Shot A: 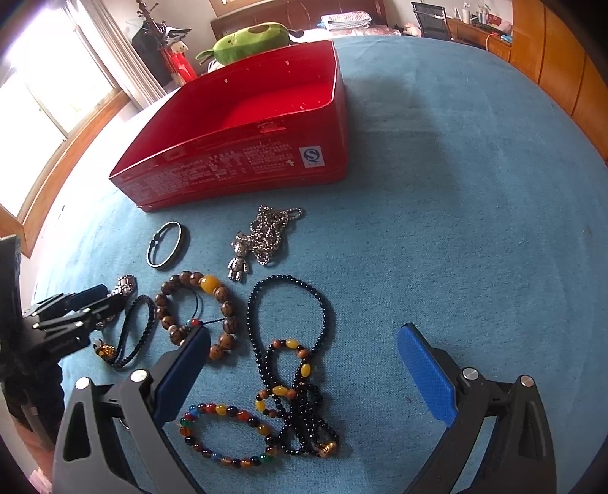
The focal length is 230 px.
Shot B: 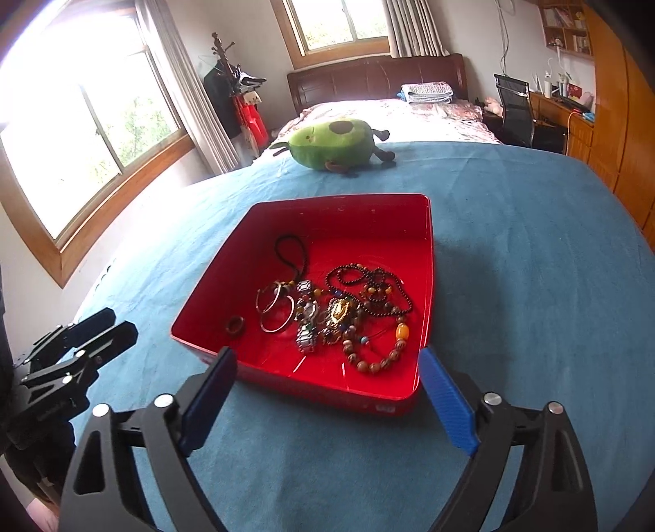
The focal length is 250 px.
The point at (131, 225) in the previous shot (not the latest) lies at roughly 23cm from the camera.
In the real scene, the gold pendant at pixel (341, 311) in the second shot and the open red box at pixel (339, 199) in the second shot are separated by 14cm, point to point.
